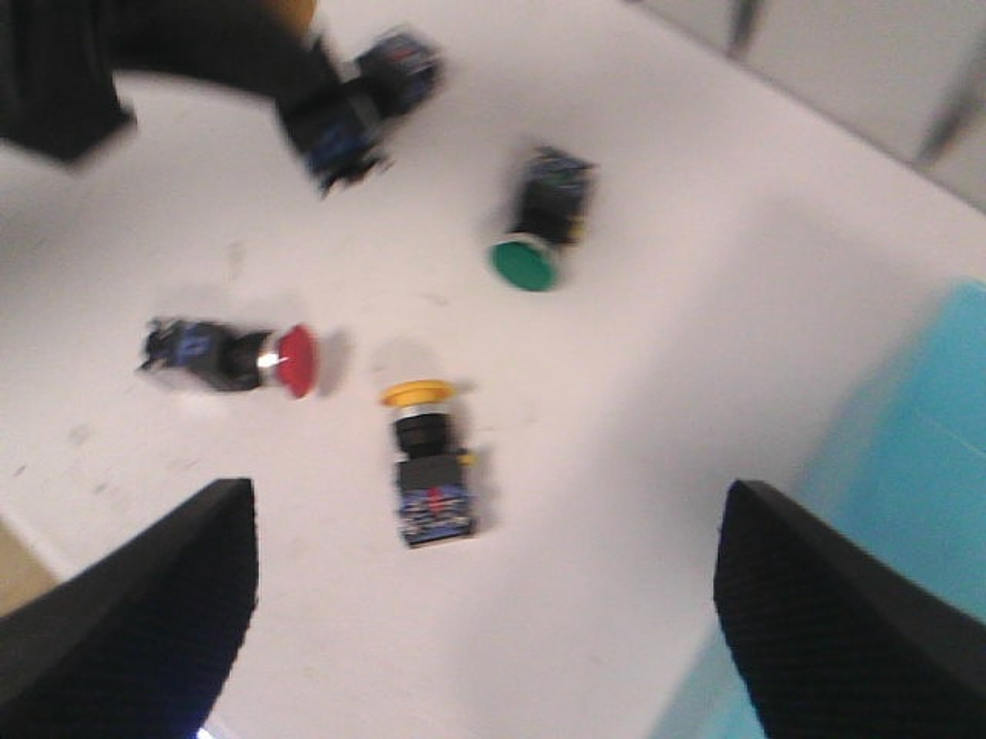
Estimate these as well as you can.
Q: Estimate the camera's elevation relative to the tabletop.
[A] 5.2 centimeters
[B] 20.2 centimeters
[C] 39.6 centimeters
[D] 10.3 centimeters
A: [C]
